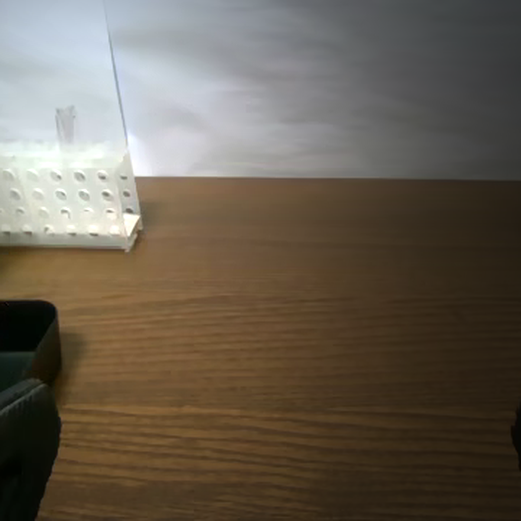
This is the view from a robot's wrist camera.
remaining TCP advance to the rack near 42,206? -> 346 millimetres
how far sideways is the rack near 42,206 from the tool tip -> left by 237 millimetres
